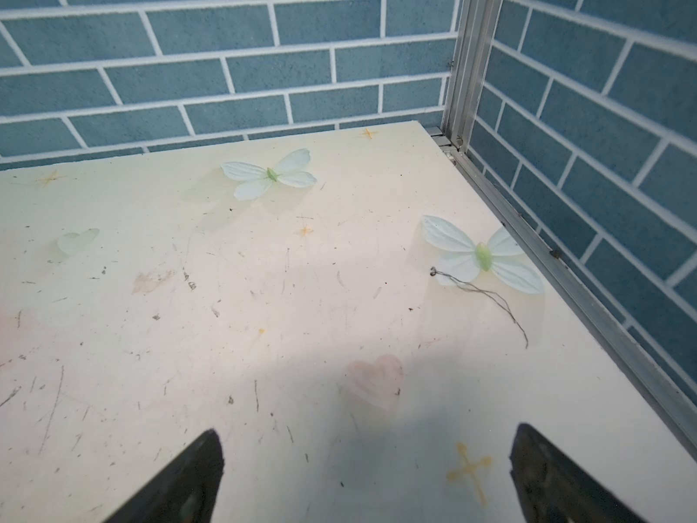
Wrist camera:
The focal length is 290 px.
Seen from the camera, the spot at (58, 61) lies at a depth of 32.9 centimeters.
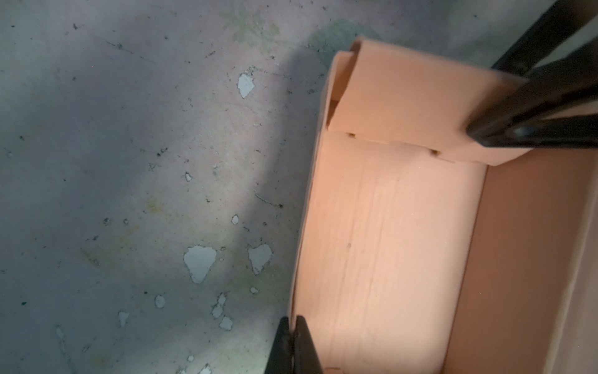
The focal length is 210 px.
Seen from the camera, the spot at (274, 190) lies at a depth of 12.5 centimeters.
